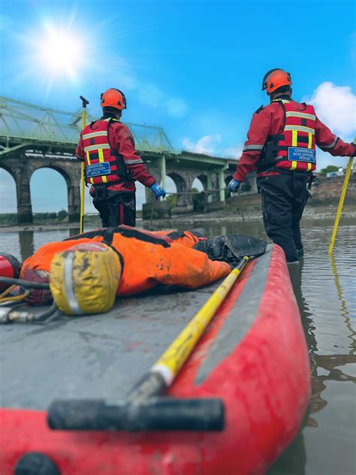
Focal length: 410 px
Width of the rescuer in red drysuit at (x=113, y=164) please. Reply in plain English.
For the rescuer in red drysuit at (x=113, y=164), the width is 0.50 m.
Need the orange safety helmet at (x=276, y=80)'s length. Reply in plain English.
Lengthwise, the orange safety helmet at (x=276, y=80) comes in at around 0.24 m.
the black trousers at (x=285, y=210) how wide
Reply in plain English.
The span of the black trousers at (x=285, y=210) from edge to edge is 0.33 m.
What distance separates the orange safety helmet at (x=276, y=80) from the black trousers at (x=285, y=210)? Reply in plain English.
Between the orange safety helmet at (x=276, y=80) and the black trousers at (x=285, y=210), the distance is 1.04 m.
